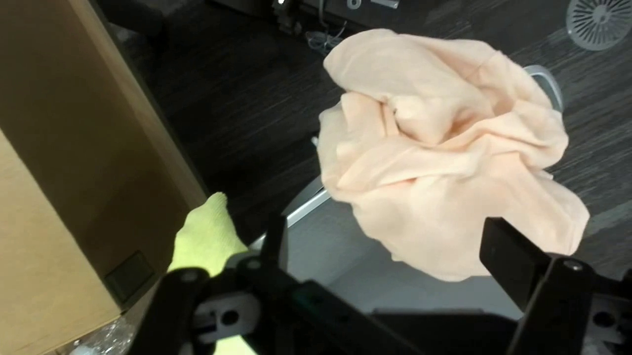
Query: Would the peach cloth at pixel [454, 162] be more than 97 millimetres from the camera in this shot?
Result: Yes.
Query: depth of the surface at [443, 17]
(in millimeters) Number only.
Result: 1228
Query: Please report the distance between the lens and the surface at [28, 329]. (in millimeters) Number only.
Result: 402
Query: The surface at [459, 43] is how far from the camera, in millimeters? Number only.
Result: 253
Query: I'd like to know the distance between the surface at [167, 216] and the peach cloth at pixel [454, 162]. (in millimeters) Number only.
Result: 477
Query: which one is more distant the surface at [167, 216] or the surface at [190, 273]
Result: surface at [167, 216]
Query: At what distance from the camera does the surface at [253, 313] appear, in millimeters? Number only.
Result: 113
